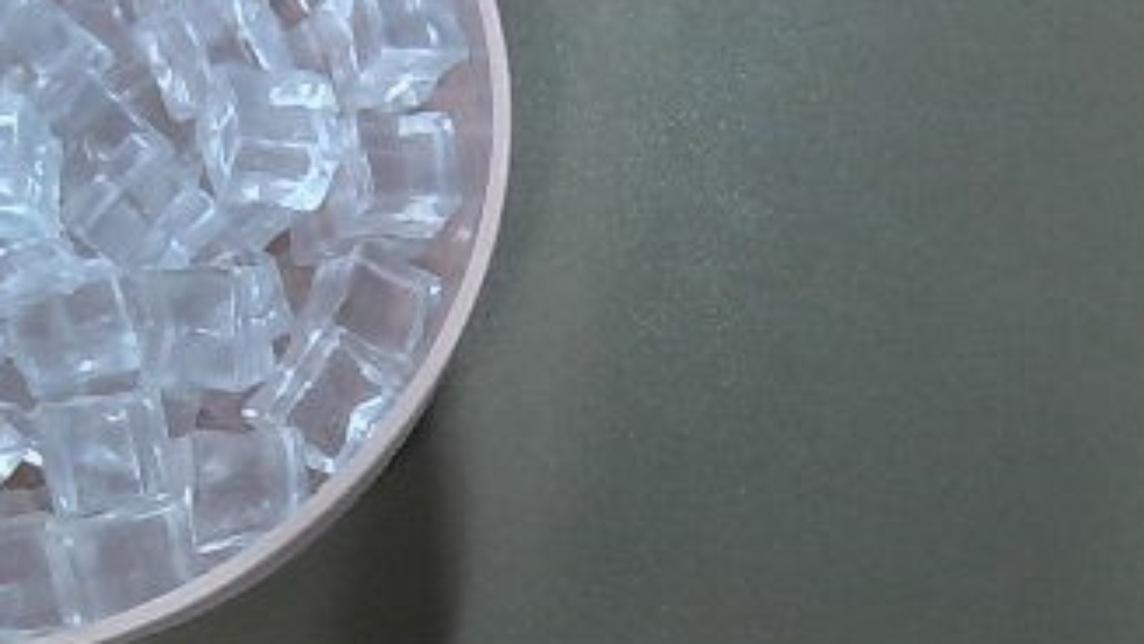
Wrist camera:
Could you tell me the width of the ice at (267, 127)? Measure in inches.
The ice at (267, 127): about 1.2 in.
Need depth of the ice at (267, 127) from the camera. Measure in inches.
I'd estimate 13.1 in.
